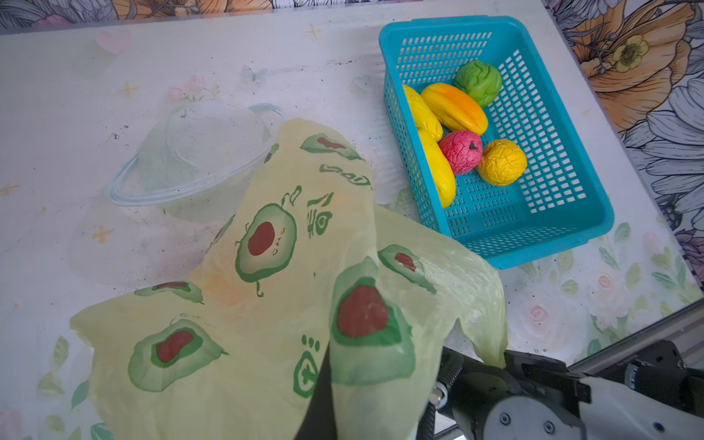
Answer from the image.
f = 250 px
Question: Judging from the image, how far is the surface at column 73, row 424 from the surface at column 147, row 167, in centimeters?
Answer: approx. 30.3 centimeters

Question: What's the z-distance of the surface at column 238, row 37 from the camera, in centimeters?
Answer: approx. 45.0 centimeters

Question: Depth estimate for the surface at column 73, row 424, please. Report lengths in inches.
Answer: approx. 11.2 inches

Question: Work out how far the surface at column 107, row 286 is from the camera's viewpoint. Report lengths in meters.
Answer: approx. 0.324 meters

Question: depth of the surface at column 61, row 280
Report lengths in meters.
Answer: approx. 0.318 meters

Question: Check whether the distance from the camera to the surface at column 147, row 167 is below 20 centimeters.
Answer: no

